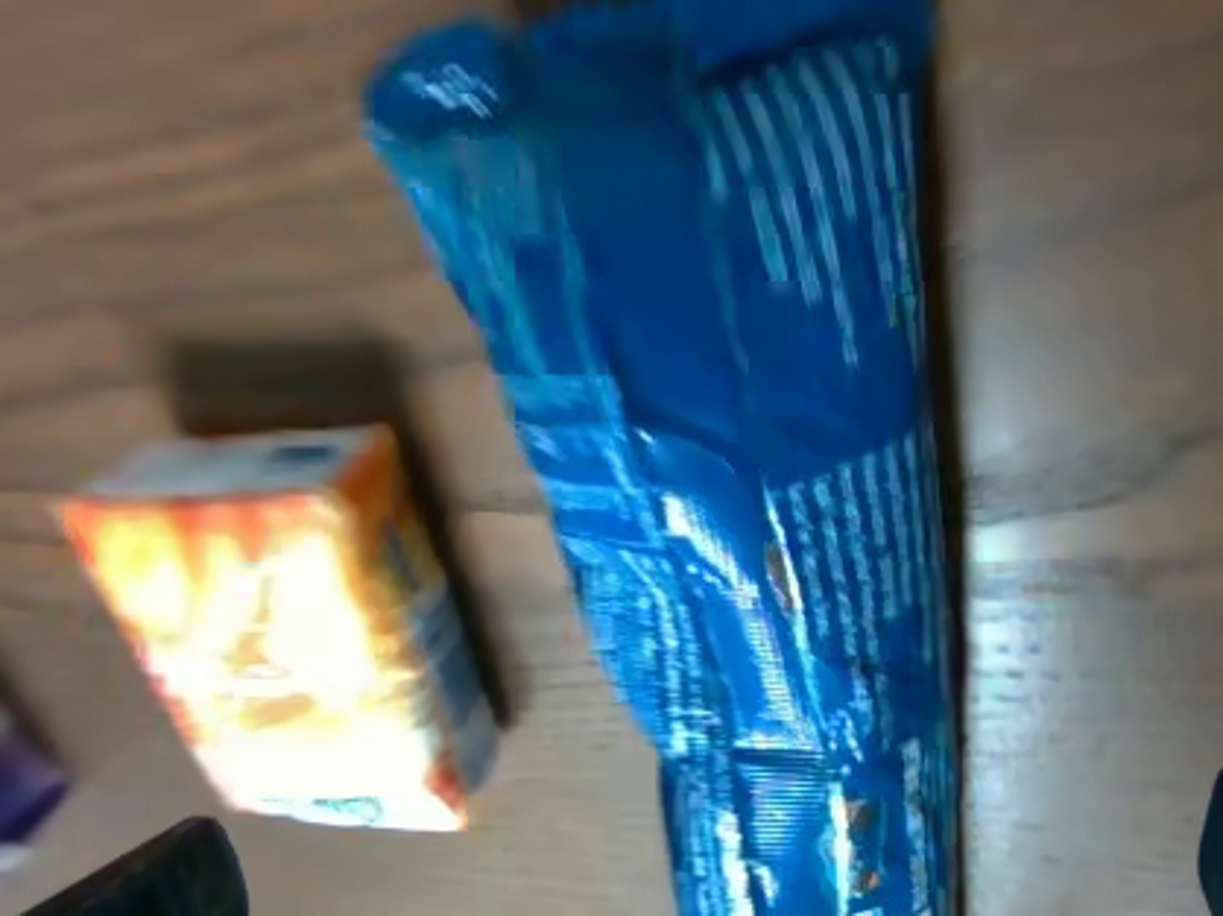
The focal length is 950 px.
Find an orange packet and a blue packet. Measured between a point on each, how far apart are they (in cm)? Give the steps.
Orange packet: pixel (250, 542), depth ≈ 14.7 cm
Blue packet: pixel (648, 150), depth ≈ 9.6 cm
Difference in the image plane ≈ 7.6 cm
Depth difference = 14.7 - 9.6 = 5.1 cm
Distance = sqrt(difference in the image plane^2 + depth difference^2) = sqrt(7.6^2 + 5.1^2) = 9.2 cm
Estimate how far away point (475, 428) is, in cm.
15.3
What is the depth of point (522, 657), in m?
0.18
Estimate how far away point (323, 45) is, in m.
0.13
